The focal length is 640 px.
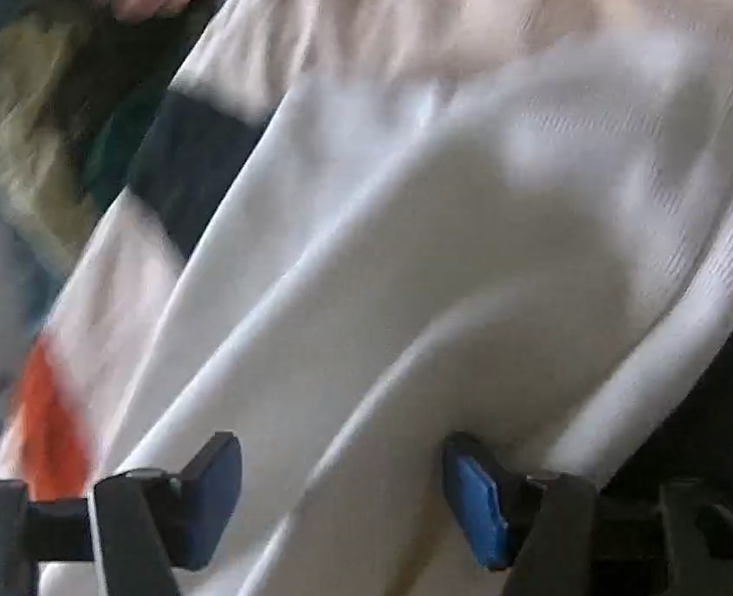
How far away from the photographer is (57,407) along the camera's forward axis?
0.411m

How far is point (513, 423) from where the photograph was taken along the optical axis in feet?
0.425

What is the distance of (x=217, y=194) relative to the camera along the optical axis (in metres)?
0.344

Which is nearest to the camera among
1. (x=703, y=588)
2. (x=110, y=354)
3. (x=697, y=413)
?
(x=703, y=588)

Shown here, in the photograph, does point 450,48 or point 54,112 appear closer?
point 450,48

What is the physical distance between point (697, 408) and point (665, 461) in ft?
0.042

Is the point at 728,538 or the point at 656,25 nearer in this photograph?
the point at 728,538

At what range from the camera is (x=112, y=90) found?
1020mm

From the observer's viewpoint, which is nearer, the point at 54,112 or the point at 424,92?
the point at 424,92

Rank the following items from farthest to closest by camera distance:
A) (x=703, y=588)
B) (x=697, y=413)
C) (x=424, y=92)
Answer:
(x=424, y=92) > (x=697, y=413) > (x=703, y=588)

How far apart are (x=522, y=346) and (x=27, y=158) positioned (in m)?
1.174

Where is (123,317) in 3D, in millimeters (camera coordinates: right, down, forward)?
(-150, 12, 381)

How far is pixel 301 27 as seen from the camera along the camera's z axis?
34.7 centimetres

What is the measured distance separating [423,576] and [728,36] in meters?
0.165

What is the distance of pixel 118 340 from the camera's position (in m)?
0.376

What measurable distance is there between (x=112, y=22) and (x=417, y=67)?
0.977 metres

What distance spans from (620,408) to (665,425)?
0.015 metres

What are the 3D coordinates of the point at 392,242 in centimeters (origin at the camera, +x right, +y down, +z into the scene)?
(0.6, -1.3, 14.6)

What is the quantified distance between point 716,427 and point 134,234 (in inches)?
14.69

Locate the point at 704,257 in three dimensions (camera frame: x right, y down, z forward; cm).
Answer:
(6.6, -0.8, 11.3)

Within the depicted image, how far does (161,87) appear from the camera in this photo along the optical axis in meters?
1.009

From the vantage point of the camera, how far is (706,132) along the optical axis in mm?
114

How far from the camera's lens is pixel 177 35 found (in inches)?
39.90
